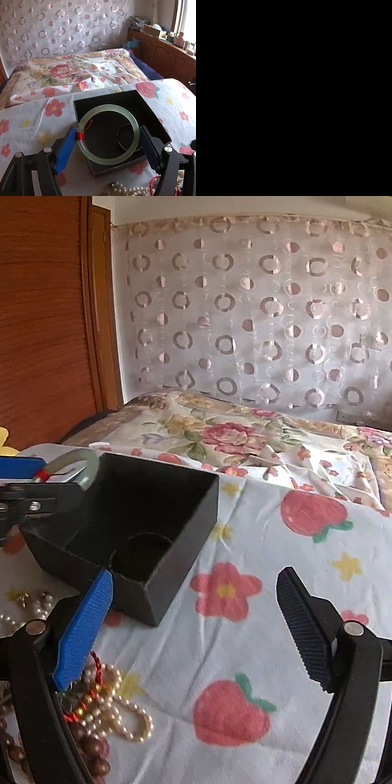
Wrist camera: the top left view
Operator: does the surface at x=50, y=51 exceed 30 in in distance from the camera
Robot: yes
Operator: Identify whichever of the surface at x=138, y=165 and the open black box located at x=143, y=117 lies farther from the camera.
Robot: Farther: the open black box located at x=143, y=117
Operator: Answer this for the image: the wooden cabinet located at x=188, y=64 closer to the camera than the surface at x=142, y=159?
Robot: no
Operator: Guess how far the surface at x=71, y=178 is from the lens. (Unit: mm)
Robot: About 140 mm.
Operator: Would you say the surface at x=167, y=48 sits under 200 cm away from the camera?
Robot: yes
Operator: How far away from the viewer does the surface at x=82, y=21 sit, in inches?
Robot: That's 58.3 in.
